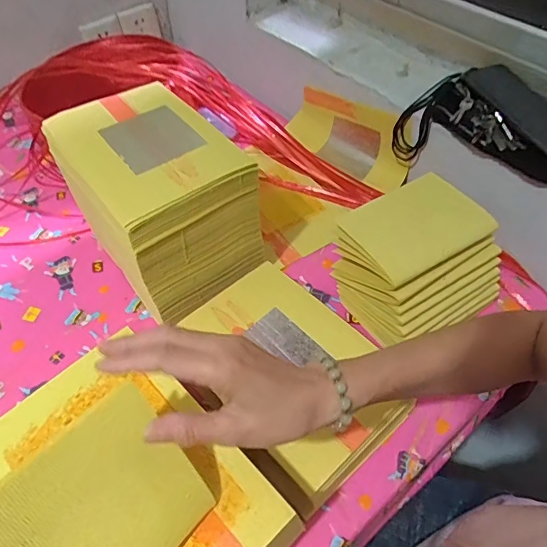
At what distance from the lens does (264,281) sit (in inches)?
21.27

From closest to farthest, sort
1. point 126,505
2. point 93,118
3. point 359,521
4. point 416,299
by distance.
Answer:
point 126,505
point 359,521
point 416,299
point 93,118

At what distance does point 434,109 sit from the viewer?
58.9cm

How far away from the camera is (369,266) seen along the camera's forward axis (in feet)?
1.64

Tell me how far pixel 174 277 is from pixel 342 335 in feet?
0.66

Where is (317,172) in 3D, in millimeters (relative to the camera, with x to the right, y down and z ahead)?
(71, -165, 728)

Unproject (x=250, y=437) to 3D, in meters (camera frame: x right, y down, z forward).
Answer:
(-0.015, 0.108, 0.295)

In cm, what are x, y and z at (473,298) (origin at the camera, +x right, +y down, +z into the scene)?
(23.9, 3.0, 53.5)

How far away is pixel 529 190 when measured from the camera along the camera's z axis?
1.761 feet

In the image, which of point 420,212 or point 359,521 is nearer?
point 359,521

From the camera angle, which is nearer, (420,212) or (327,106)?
(420,212)

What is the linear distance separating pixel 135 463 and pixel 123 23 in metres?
1.00

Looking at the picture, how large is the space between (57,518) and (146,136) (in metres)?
0.40

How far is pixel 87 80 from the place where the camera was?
71.4 centimetres

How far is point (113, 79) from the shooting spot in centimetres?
70.6

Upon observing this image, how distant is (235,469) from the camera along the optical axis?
34.7 cm

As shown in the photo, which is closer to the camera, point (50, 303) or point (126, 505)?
point (126, 505)

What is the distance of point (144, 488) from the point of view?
11.76 inches

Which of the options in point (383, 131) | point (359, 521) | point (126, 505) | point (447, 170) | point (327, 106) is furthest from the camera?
point (327, 106)

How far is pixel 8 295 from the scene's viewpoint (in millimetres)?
626

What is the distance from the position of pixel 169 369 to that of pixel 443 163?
49.6cm

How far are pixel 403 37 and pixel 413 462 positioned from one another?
0.63 metres

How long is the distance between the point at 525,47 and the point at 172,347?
0.60 m
